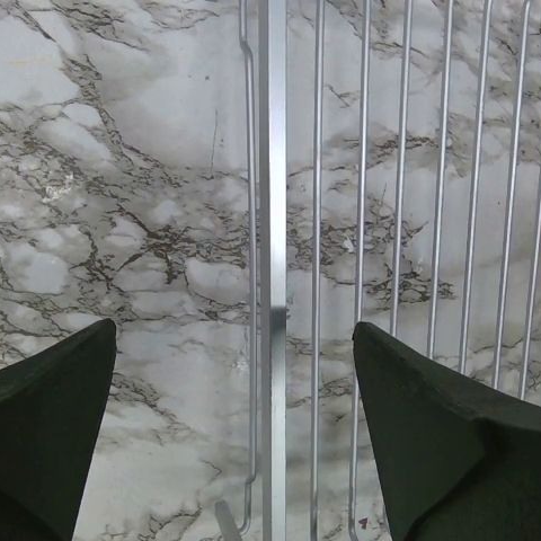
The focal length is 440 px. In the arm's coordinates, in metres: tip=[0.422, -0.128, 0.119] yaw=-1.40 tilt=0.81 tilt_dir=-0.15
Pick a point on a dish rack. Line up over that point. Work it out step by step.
Dish rack: pixel (534, 365)
Where the gripper would land: (183, 290)
Error right in the image ≈ 0.267 m
Error up in the image ≈ -0.069 m
Image right, in the arm's axes = (cos(yaw), sin(yaw)) = (cos(-1.40), sin(-1.40)) = (0.170, -0.985)
Image up, in the arm's axes = (-sin(yaw), cos(yaw)) = (0.985, 0.170)
Move = error right · image right + error up · image up = 0.267 · (0.170, -0.985) + (-0.069) · (0.985, 0.170) = (-0.023, -0.275) m
Goal = tip + move = (0.422, -0.128) + (-0.023, -0.275) = (0.399, -0.403) m
Length of the move = √((-0.023)² + (-0.275)²) = 0.276 m
Lined up to begin with (within 0.02 m)? 0.276 ≥ 0.02, so no
